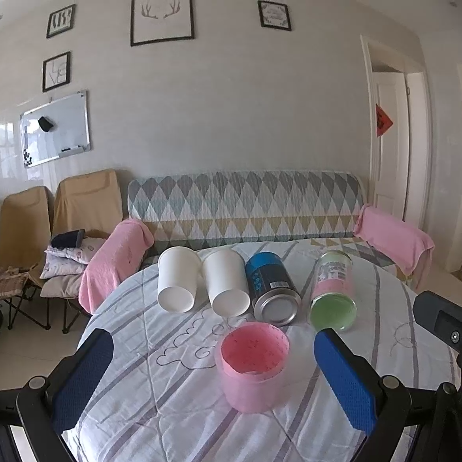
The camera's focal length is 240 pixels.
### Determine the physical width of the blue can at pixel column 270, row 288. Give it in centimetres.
5.7 cm

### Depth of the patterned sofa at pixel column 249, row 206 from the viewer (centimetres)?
137.9 cm

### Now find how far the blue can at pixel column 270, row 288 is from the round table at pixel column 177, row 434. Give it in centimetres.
19.6 cm

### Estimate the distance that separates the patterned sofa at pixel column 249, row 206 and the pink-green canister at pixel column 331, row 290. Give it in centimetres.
117.0 cm

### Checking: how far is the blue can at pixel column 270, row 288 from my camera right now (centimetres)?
29.0 cm

